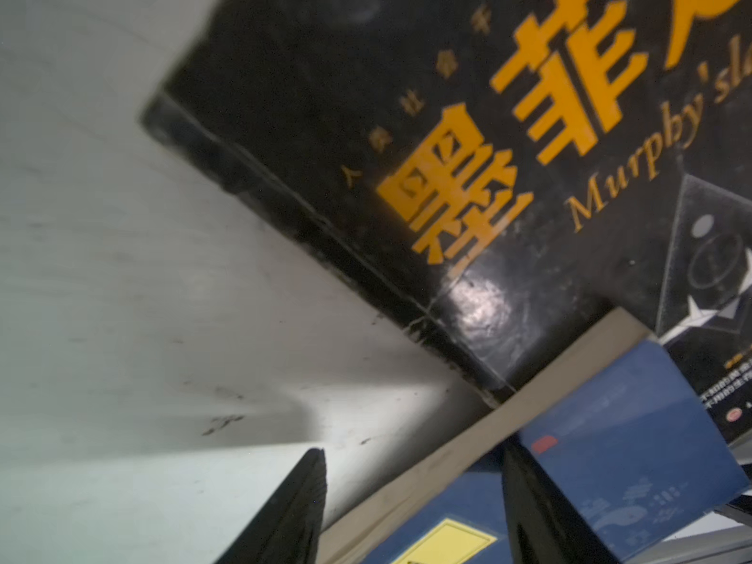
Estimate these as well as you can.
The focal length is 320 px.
With pixel rows counted downward from the top edge, which has the smaller row number, the book near column 527, row 164 or the yellow label near column 454, row 542?
the book
If the camera's view of one object were obstructed by the other after lining them up, which would be doing the obstructing, the book near column 527, row 164 or the yellow label near column 454, row 542?
the book
